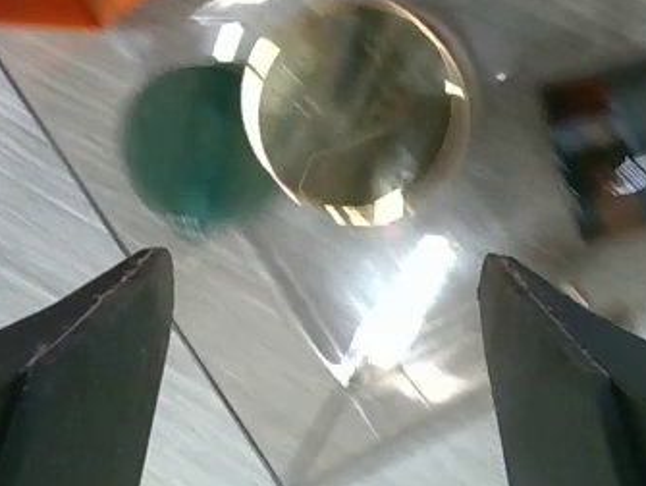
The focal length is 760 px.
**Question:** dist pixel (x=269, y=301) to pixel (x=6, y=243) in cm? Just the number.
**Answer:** 10.7

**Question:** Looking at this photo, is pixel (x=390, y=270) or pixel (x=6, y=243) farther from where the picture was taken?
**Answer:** pixel (x=6, y=243)

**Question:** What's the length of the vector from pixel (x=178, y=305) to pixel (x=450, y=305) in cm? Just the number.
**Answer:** 9.6

